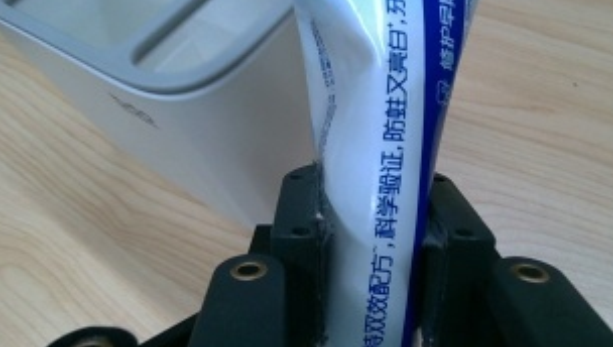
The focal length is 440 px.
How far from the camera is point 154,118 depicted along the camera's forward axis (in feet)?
0.488

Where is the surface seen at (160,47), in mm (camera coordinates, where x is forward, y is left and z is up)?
(145, 47, 41)

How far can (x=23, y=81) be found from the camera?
13.01 inches

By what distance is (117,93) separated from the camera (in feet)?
0.484

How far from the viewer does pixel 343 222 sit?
79 mm

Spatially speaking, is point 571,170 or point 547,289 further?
point 571,170

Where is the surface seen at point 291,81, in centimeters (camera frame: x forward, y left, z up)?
(16.0, 0.5, 3.3)

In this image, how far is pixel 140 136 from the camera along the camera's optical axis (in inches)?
7.58

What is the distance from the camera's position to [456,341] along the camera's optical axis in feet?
0.254

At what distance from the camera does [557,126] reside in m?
0.227

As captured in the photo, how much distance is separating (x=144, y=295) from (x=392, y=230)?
0.182 m

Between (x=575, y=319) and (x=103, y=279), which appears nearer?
(x=575, y=319)

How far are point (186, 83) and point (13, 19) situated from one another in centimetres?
8.3

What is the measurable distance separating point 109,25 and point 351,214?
0.569 ft

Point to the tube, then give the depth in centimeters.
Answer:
(386, 128), 7.2 centimeters

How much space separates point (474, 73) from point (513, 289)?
8.48 inches

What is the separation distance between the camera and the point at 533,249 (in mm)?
196
